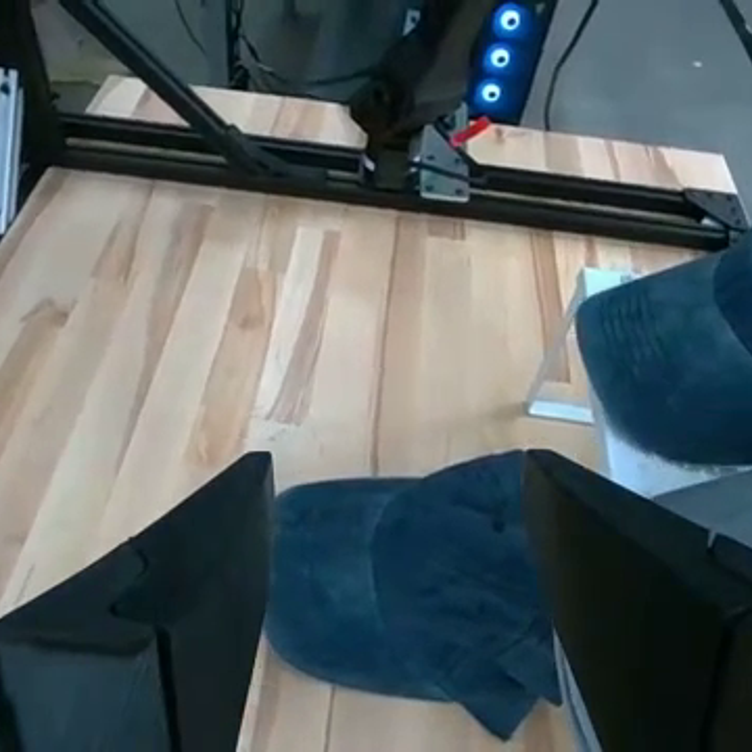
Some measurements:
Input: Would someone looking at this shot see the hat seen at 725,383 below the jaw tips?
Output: No
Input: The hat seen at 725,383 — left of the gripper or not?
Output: No
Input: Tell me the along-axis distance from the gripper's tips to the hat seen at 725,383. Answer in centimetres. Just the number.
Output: 20.7
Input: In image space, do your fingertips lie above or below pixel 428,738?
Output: Above
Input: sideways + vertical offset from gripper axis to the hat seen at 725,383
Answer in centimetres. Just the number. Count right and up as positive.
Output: [17.1, -6.4]
